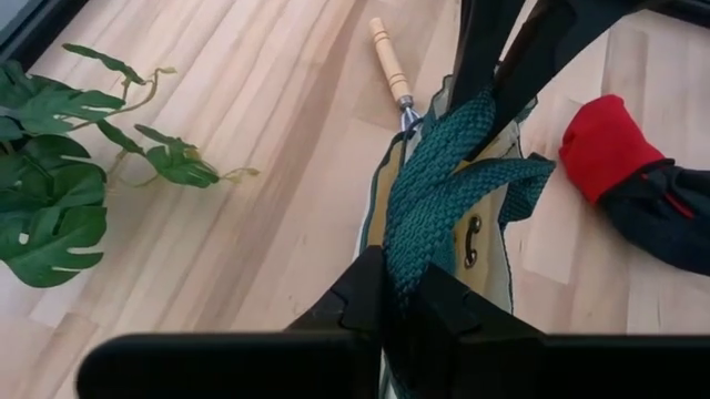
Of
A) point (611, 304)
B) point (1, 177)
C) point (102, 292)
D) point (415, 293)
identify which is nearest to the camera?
point (415, 293)

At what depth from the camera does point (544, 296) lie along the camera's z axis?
29.7cm

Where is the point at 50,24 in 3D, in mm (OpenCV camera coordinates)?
(-292, -169, 338)

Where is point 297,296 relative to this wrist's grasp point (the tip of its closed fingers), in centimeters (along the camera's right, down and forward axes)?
(-5.7, 5.4, 17.3)

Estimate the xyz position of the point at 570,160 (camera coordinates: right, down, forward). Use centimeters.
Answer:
(19.2, -3.9, 32.3)

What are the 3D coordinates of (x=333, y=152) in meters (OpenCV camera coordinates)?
(-0.023, -0.046, 0.327)

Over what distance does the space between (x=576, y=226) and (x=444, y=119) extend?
275 millimetres

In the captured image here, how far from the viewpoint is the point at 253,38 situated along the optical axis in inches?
14.36

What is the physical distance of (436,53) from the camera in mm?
376

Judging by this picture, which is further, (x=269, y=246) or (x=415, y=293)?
(x=269, y=246)

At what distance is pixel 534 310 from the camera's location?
29.2 cm

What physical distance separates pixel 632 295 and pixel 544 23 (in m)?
0.301

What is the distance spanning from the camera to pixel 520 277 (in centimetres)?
30.1

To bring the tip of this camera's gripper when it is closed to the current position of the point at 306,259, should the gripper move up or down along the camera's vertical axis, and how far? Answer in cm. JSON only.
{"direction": "down", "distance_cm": 2.7}

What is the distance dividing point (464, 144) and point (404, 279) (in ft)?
0.140

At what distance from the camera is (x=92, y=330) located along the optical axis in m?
0.262

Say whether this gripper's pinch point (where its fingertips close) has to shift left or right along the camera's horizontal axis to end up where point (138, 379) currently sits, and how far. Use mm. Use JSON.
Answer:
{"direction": "left", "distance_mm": 32}

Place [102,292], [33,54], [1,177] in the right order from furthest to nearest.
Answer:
1. [33,54]
2. [102,292]
3. [1,177]

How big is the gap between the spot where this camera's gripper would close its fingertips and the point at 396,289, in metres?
0.021

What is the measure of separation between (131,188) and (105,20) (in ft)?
0.633

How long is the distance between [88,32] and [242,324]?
0.326 m

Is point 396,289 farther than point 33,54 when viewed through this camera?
No

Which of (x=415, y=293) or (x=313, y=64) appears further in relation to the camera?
(x=313, y=64)

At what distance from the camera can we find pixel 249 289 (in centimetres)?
28.1

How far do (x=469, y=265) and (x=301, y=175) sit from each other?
217 mm

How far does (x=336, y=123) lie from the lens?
33.8cm

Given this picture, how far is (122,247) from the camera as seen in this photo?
11.20 inches
